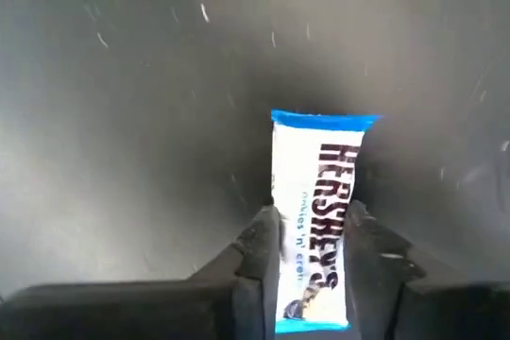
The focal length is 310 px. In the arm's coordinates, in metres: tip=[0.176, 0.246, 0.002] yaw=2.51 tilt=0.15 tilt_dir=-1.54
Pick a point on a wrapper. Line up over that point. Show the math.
Wrapper: pixel (316, 140)
Spot straight below the gripper: (315, 220)
Error right in the picture ≈ 0.000 m
Error up in the picture ≈ 0.029 m
Picture right, in the arm's axes = (cos(yaw), sin(yaw)) = (cos(2.51), sin(2.51)) = (-0.807, 0.590)
Picture up, in the arm's axes = (-sin(yaw), cos(yaw)) = (-0.590, -0.807)
Move = error right × picture right + error up × picture up = 0.000 × (-0.807, 0.590) + 0.029 × (-0.590, -0.807) = (-0.017, -0.023) m
Target = tip + move = (0.176, 0.246) + (-0.017, -0.023) = (0.159, 0.223) m
Length of the move = √((-0.017)² + (-0.023)²) = 0.029 m
Lined up to begin with (within 0.02 m)? 0.029 ≥ 0.02, so no
